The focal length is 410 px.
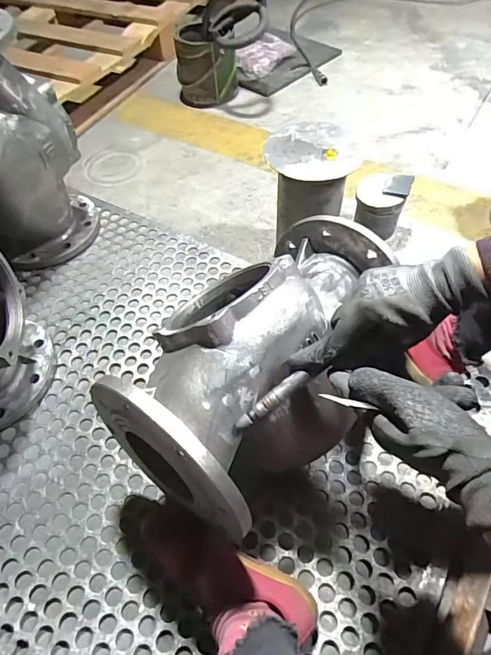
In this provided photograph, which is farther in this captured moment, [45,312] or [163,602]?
[45,312]

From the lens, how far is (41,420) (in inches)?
25.07

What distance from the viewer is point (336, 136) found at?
68.4cm

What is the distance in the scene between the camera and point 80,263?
82.3 centimetres

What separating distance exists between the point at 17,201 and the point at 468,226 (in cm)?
84.6

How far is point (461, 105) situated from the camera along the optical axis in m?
1.063

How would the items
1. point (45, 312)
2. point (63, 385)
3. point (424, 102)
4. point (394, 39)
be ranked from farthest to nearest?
point (394, 39) > point (424, 102) > point (45, 312) > point (63, 385)

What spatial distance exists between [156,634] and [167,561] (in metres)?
0.084

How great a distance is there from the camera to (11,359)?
559mm

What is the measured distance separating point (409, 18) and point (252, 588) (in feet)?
5.633

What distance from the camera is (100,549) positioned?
530 mm

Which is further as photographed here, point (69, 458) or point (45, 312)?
point (45, 312)

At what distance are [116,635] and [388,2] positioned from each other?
1891 mm

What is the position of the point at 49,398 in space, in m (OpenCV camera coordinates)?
(-0.311, 0.113, 0.655)

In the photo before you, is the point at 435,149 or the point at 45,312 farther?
the point at 435,149

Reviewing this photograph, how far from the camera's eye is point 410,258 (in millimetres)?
814

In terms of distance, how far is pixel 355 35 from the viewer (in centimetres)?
135.1

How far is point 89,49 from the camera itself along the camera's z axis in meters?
1.145

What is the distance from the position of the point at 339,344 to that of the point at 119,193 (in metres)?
0.751

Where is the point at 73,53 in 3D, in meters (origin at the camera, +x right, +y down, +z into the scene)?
(-0.489, -0.778, 1.176)

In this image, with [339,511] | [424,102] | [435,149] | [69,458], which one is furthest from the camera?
[424,102]

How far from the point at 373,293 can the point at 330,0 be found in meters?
1.550

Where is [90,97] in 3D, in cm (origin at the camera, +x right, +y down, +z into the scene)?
(-43.7, -64.9, 116.8)
